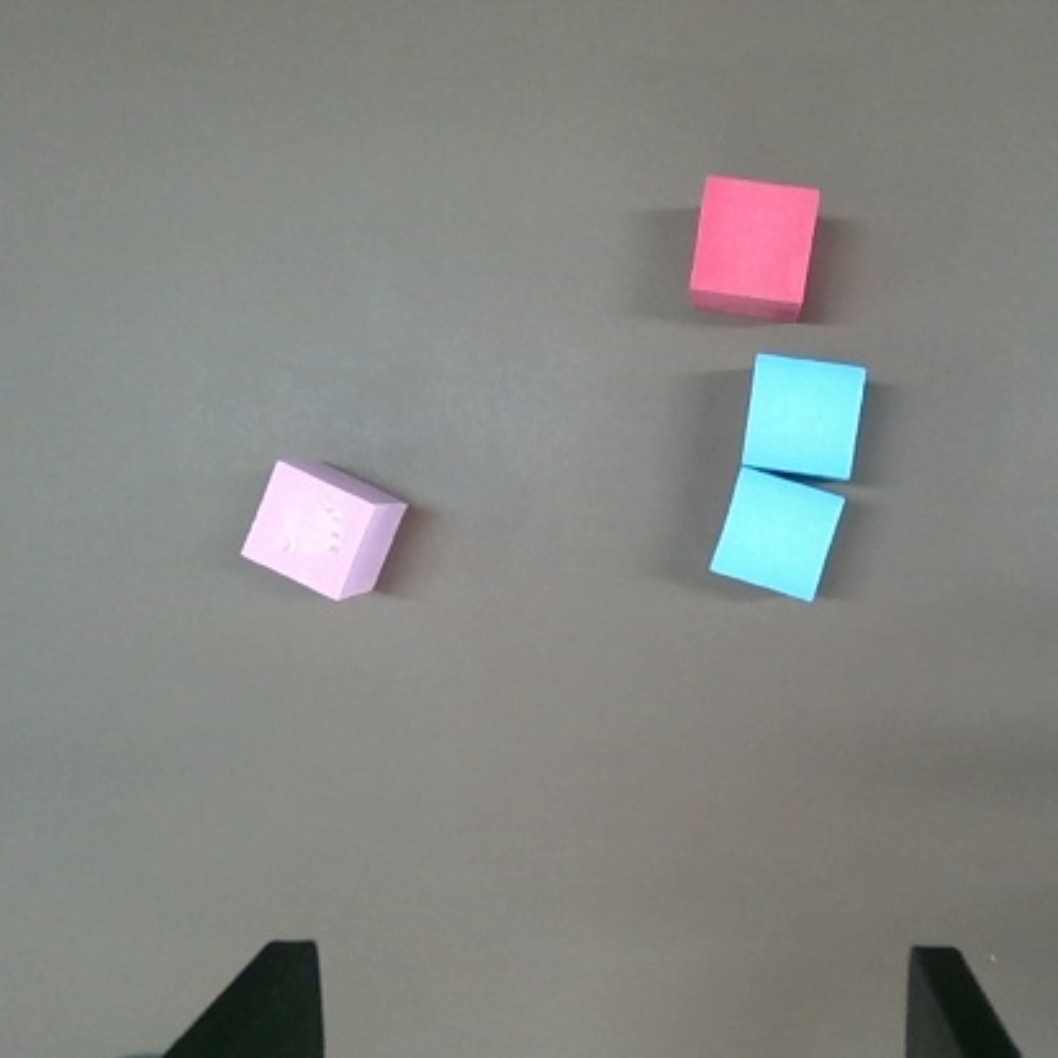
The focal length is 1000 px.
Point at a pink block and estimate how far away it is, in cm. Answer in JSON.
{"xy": [322, 532], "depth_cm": 56.5}
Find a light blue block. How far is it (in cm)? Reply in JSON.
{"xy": [779, 525], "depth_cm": 54.9}
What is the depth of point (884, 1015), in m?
0.648
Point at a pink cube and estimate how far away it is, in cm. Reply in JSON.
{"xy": [756, 229], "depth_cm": 52.8}
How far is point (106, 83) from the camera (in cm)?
59.6
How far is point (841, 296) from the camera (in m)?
0.588
